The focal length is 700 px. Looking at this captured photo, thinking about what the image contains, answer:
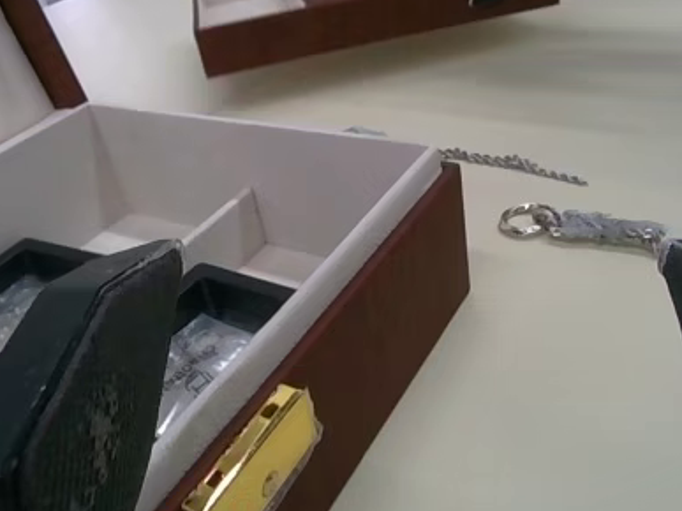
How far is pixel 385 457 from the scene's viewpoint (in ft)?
0.622

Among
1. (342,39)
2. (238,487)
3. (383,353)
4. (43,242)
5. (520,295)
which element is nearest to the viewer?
(238,487)

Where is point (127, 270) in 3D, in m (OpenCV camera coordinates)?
(-0.026, 0.002, 0.085)

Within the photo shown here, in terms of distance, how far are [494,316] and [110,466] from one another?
0.168 meters

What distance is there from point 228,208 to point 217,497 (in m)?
0.139

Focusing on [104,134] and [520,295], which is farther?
[104,134]

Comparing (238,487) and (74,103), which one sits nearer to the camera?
(238,487)

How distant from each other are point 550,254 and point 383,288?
88 mm

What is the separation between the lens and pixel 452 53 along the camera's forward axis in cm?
41.9

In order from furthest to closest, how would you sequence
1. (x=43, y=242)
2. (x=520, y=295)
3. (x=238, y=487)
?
(x=43, y=242) > (x=520, y=295) > (x=238, y=487)

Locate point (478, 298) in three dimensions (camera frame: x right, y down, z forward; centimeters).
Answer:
(4.6, 1.4, 23.4)

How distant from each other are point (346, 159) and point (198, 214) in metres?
0.083

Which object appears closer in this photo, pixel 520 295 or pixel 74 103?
pixel 520 295

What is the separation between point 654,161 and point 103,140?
0.234m

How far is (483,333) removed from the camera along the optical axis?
0.723ft

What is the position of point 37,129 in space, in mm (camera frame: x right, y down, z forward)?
(-124, -52, 284)

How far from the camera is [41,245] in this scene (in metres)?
0.275

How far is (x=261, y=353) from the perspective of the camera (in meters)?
0.155

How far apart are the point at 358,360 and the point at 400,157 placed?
0.223 feet

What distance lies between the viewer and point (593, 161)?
11.42 inches

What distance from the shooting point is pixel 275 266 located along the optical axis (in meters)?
0.260

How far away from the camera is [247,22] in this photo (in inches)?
14.58

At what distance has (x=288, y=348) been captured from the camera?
16.1 centimetres
